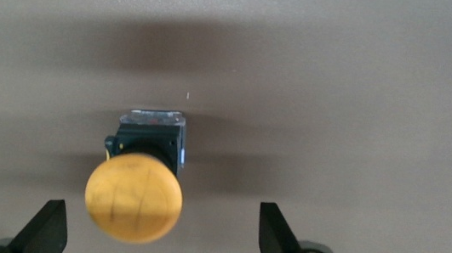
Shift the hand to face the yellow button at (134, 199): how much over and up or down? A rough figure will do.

left 0 in, up 1 in

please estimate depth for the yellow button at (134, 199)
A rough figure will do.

approx. 5 in

